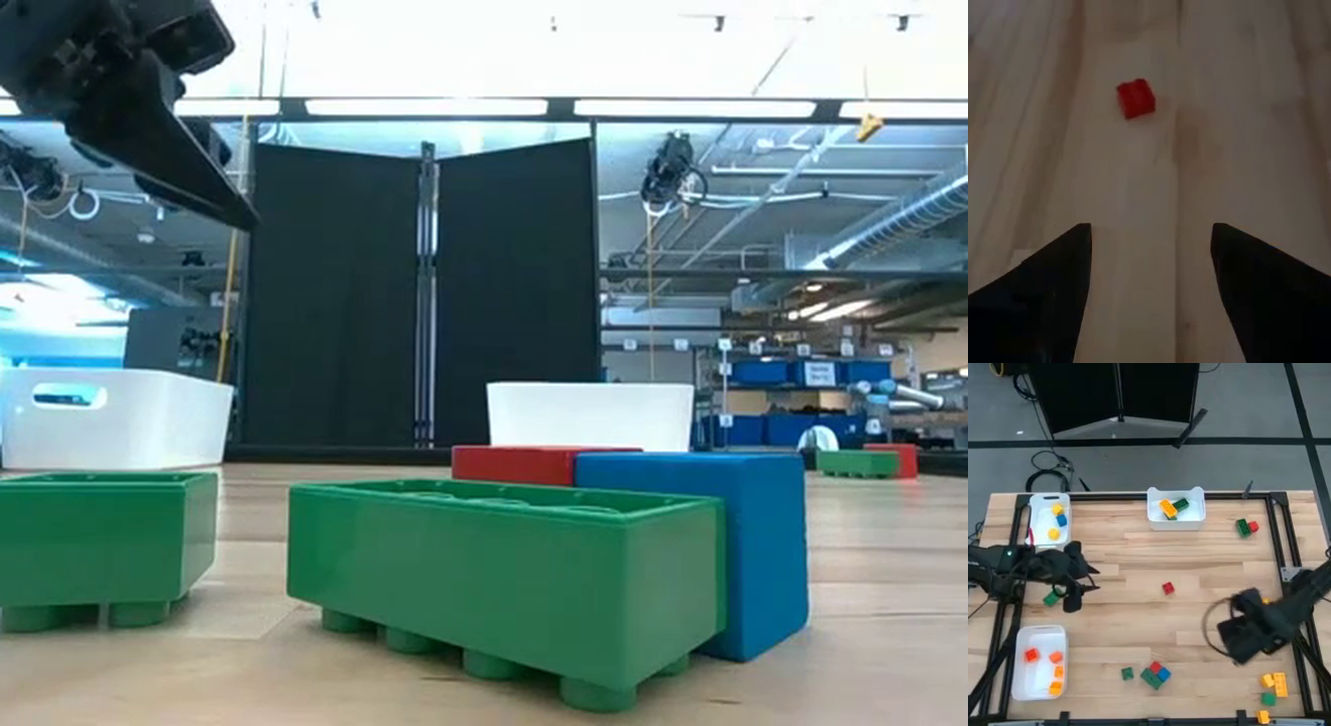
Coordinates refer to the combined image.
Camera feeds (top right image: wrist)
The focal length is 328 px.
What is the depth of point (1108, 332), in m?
0.24
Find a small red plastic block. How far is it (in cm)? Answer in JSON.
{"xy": [1135, 98], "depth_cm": 32.5}
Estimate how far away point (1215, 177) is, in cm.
30.0
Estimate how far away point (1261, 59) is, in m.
0.37
